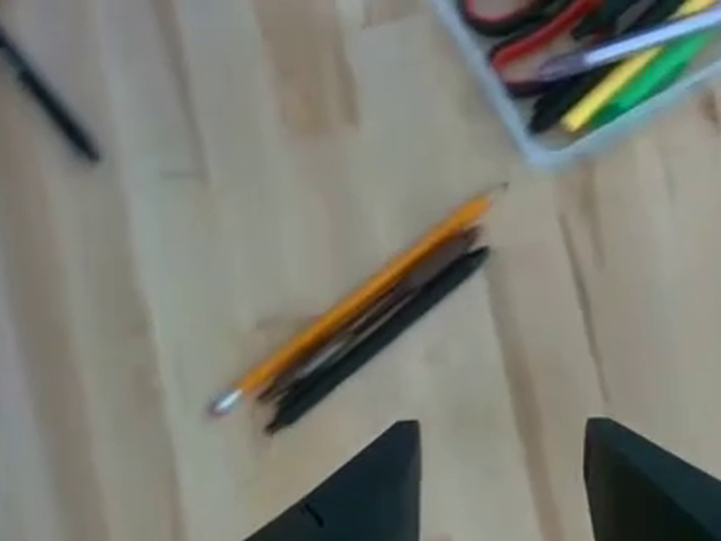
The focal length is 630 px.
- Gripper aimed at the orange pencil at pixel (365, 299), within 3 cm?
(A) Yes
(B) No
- B
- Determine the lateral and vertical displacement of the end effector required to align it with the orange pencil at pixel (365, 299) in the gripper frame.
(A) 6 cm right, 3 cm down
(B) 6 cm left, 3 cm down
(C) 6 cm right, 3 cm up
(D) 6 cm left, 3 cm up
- B
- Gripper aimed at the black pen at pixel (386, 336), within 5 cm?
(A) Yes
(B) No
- B
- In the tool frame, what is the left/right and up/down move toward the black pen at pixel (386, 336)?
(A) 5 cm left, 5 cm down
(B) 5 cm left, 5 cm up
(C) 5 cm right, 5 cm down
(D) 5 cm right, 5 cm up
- A
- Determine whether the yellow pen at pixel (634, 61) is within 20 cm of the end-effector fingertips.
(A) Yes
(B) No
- B
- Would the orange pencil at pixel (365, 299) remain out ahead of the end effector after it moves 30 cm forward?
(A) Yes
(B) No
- B
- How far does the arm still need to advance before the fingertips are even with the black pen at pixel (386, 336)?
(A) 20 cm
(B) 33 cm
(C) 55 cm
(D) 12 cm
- A
